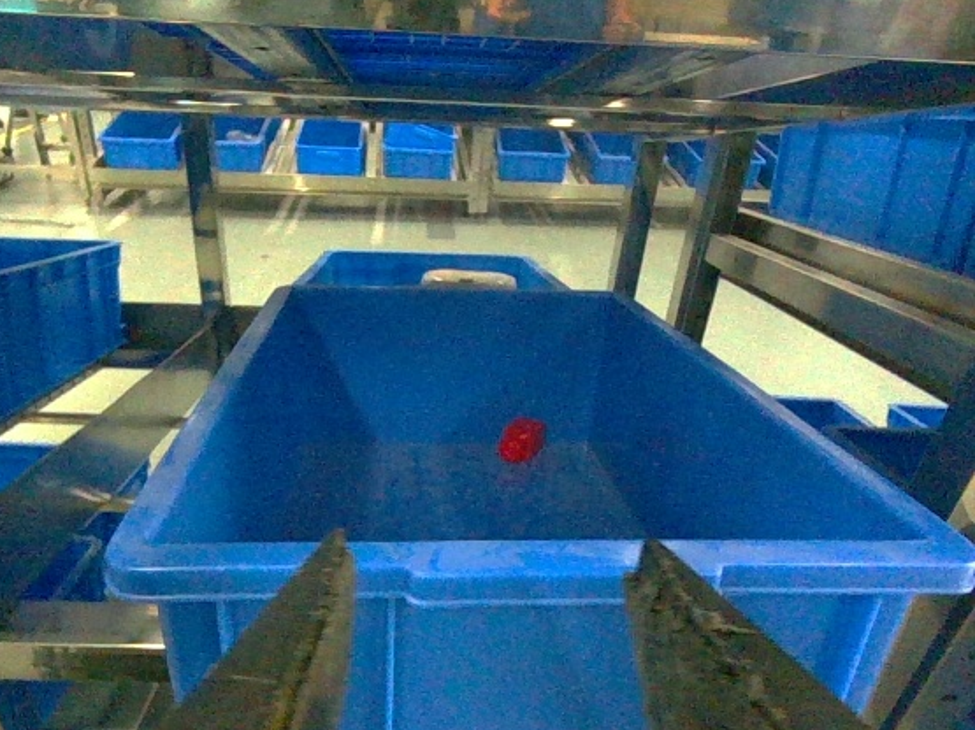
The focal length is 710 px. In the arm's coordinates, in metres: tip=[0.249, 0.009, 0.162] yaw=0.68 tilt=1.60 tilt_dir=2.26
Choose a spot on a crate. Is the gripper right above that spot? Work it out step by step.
Crate: at (519, 565)
Spot straight below the gripper: below the picture
Error right in the picture: about 0.028 m
Error up in the picture: about 0.128 m
Picture right, in the arm's axes = (cos(yaw), sin(yaw)) = (cos(0.68), sin(0.68)) = (0.778, 0.629)
Picture up, in the arm's axes = (-sin(yaw), cos(yaw)) = (-0.629, 0.778)
Move = error right * picture right + error up * picture up = 0.028 * (0.778, 0.629) + 0.128 * (-0.629, 0.778) = (-0.059, 0.117) m
Goal = tip + move = (0.249, 0.009) + (-0.059, 0.117) = (0.190, 0.126) m
Distance to move = sqrt((-0.059)^2 + 0.117^2) = 0.131 m
Lined up (within 0.02 m)? 0.131 >= 0.02, so no
